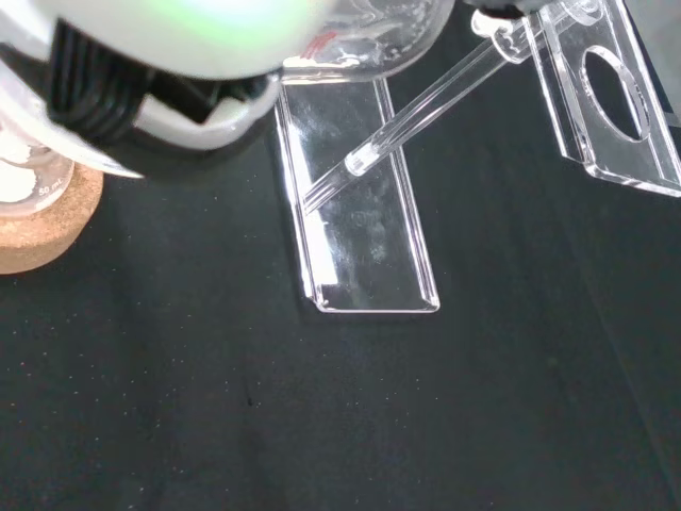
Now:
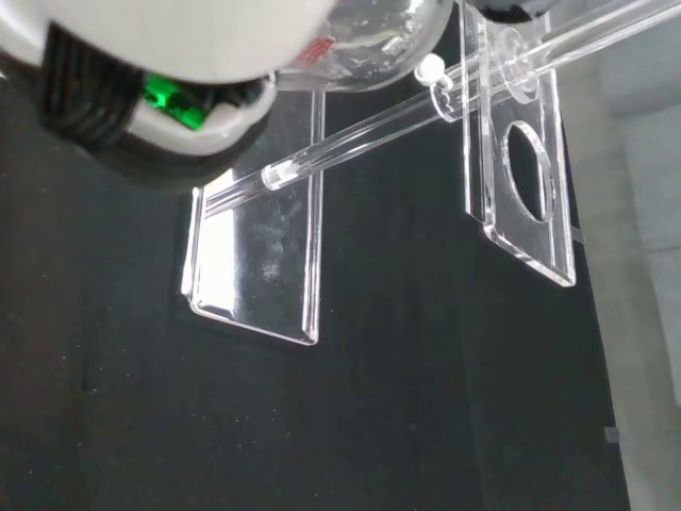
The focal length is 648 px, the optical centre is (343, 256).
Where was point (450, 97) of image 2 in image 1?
[513, 38]
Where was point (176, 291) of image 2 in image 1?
[301, 296]
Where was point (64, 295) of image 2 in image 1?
[209, 327]
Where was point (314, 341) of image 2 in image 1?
[436, 306]
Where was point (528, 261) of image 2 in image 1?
[636, 185]
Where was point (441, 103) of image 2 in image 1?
[504, 47]
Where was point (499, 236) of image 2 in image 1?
[603, 171]
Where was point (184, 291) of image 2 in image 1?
[308, 294]
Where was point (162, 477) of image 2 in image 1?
[337, 465]
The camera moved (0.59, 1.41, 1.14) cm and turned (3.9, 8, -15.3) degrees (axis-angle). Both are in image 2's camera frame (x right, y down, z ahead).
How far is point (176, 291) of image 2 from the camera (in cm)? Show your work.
In image 1: (301, 296)
Lens distortion: small
Corrected for the turn = (301, 296) rotated by (-3.9, -8, 15.3) degrees = (194, 316)
Parallax in y = 316 − 291 = 25 px
Pixels from centre = 316 − 256 = 60 px
Depth = (focal length × move down − pixels from centre × move ahead) ÷ parallax = (648 × 1.41 − 60 × 1.14) ÷ 25 = (913.68 − 68.4) ÷ 25 = 845.28 ÷ 25 = 33.8 cm
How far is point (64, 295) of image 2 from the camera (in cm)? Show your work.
In image 1: (209, 327)
Lens distortion: small
Corrected for the turn = (209, 327) rotated by (-3.9, -8, 15.3) degrees = (90, 323)
Parallax in y = 323 − 295 = 28 px
Pixels from centre = 323 − 256 = 67 px
Depth = (focal length × move down − pixels from centre × move ahead) ÷ parallax = (648 × 1.41 − 67 × 1.14) ÷ 28 = (913.68 − 76.38) ÷ 28 = 837.3 ÷ 28 = 29.9 cm
